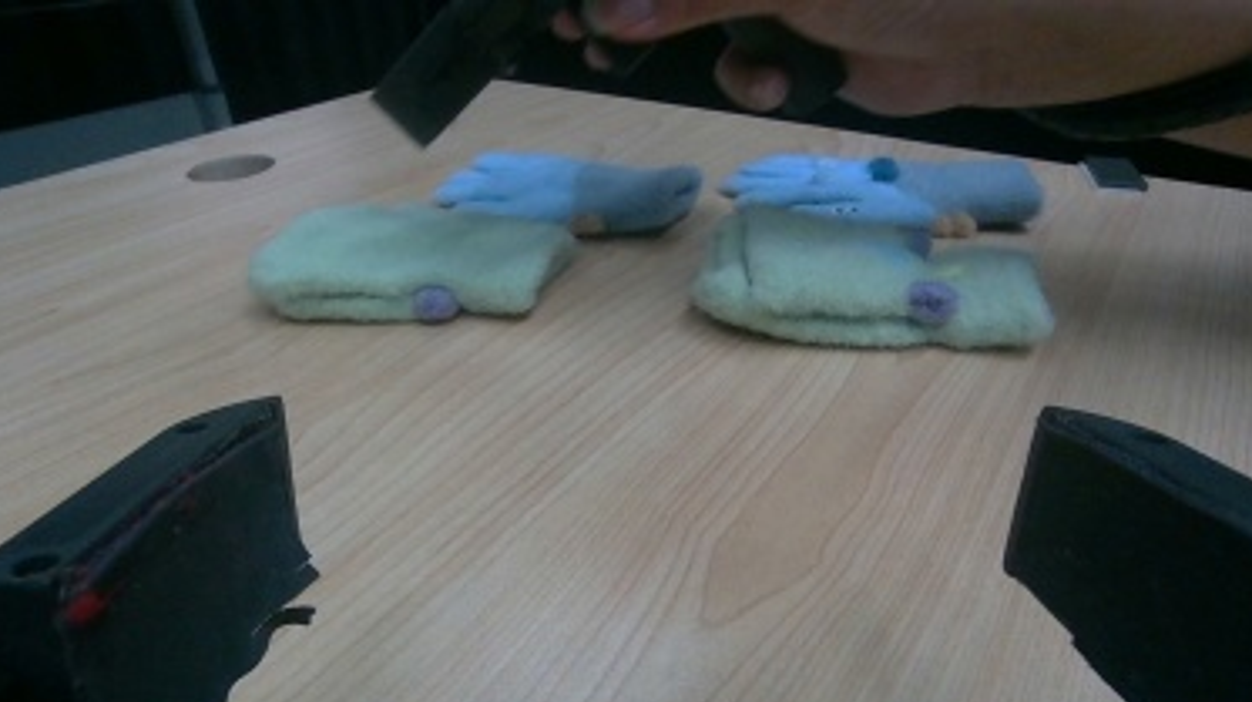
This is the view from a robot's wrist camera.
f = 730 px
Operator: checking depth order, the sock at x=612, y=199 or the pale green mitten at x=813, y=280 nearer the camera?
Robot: pale green mitten
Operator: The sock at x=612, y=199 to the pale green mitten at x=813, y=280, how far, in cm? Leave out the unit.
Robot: 11.7
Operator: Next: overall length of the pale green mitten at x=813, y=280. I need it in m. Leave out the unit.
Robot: 0.112
